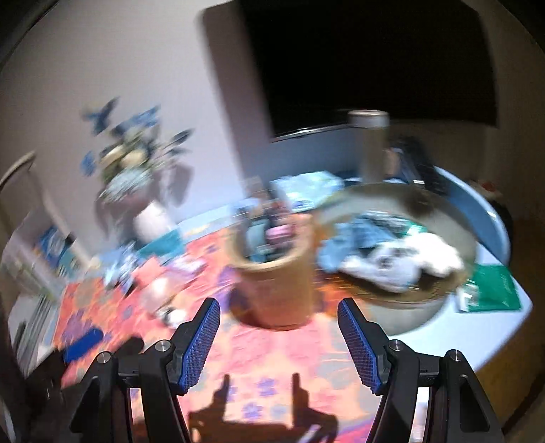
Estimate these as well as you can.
Q: Verify: the tan cup near [275, 291] has smaller depth from the camera than the surface at [194, 302]. (Y/N)
A: Y
Q: From this vantage point, how far off is the white plush toy near [399, 263]? Use a full sentence.
A: The depth at the white plush toy near [399, 263] is 0.245 m.
Q: What's the distance from my viewpoint to the surface at [310, 388]? Use a full sentence.
A: The distance from the camera to the surface at [310, 388] comes out to 0.186 m.
Q: Depth order question: does the surface at [327, 201] come after the blurred flower vase near [152, 220] going away from the camera? (Y/N)
A: N
Q: how far is the tall flask near [369, 146] from the blurred flower vase near [152, 220] in real life
Use a full sentence.
A: As the crow flies, the blurred flower vase near [152, 220] to the tall flask near [369, 146] is 0.506 m.
Q: Can you tell me whether the floral counter near [275, 366] or the tall flask near [369, 146] is closer to the camera? Use a full sentence.
A: Looking at the floral counter near [275, 366] and the tall flask near [369, 146], the camera sits closer to the floral counter.
Q: Depth difference? the surface at [212, 240] vs. the surface at [369, 192]. Use a full sentence.
A: The additional distance from the camera to the surface at [212, 240], beyond the surface at [369, 192], is 0.072 m.
